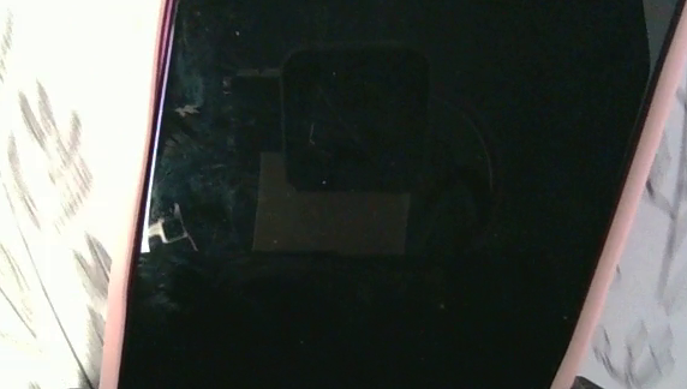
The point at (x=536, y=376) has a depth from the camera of 91mm.
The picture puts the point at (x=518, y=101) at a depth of 87mm.
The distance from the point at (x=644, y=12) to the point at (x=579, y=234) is 38mm.
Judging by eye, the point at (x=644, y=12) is 89mm from the camera.
